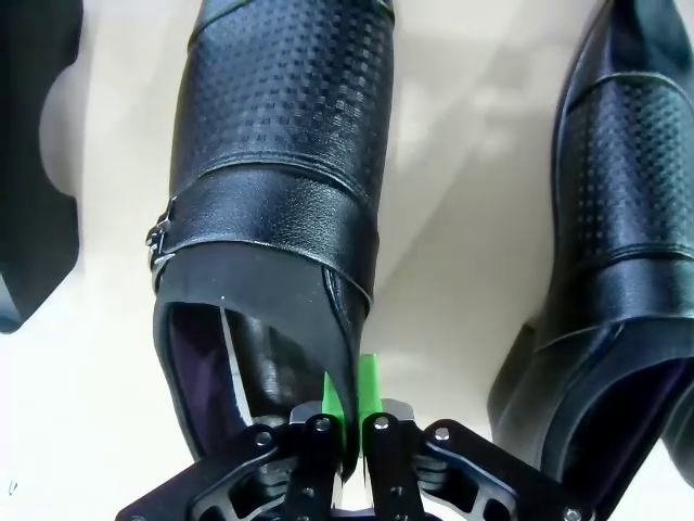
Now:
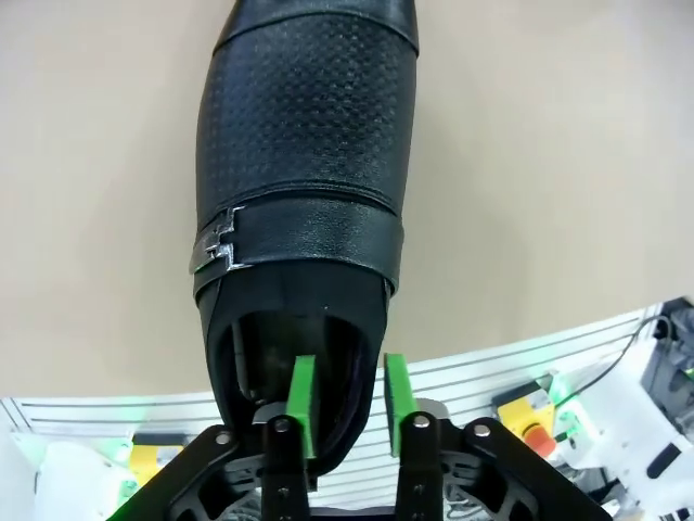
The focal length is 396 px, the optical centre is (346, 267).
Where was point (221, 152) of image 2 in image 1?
moved
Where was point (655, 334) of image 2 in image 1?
out of view
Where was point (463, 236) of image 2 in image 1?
out of view
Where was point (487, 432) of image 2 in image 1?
on the gripper
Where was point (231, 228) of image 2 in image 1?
moved
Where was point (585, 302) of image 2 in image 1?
out of view
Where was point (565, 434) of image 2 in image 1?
out of view
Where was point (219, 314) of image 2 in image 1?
moved
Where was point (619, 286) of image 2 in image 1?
out of view
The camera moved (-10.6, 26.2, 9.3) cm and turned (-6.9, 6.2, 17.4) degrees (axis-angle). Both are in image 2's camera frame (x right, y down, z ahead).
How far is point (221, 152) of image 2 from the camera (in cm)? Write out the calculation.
Same point in image 1: it moved, so can't triangulate
Depth by eye ≈ 12.9 cm
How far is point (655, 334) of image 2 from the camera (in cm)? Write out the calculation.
Same point in image 1: out of view, so can't triangulate
Depth by eye ≈ 52.9 cm
